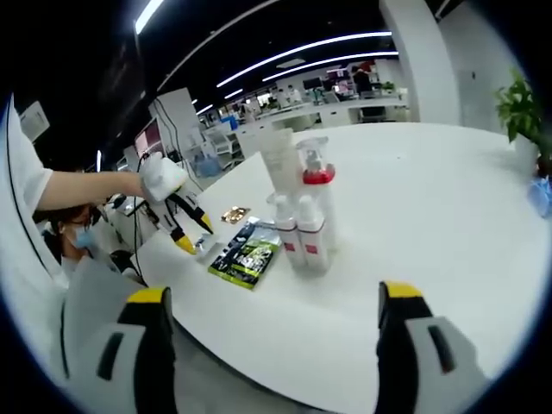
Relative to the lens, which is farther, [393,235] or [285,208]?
[393,235]

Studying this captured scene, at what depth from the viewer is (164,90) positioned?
3.350 m

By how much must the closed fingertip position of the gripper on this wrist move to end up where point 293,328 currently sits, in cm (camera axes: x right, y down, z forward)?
(1.2, 9.1, 5.3)

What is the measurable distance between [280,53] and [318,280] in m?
5.188

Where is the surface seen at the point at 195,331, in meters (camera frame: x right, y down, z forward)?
(-0.117, 0.186, 0.202)

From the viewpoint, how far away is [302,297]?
21.6 centimetres

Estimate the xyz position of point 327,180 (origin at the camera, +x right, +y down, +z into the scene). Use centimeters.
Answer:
(6.2, -3.0, 20.4)

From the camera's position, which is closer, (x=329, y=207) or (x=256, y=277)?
(x=329, y=207)

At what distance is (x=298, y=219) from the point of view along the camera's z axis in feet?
0.662

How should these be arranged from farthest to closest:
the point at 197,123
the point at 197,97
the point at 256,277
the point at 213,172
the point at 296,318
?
the point at 197,97, the point at 197,123, the point at 213,172, the point at 256,277, the point at 296,318

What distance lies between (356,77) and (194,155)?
13.622ft

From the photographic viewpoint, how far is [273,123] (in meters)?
2.610

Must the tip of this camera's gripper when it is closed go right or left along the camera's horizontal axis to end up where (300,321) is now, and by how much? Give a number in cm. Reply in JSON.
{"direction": "right", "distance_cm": 2.0}

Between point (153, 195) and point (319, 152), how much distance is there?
27.2 cm

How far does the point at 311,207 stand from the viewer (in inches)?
7.56

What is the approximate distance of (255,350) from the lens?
6.47 inches

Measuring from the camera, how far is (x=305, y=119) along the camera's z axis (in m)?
3.522

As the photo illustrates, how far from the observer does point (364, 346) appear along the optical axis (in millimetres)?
130

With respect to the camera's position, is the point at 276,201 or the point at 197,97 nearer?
the point at 276,201

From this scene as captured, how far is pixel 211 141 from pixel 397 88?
194.51 inches

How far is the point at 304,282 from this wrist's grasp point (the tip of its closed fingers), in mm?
122

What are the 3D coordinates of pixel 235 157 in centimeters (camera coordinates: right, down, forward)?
(-80.0, -101.2, 360.9)

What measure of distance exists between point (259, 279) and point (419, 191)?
1.193 feet

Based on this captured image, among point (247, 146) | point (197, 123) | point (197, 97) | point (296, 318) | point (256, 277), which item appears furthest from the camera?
point (197, 97)

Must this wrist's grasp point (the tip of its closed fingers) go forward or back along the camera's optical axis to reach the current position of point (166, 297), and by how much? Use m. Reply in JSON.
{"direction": "back", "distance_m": 0.042}

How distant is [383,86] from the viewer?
3.402m

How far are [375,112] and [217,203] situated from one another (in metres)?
3.154
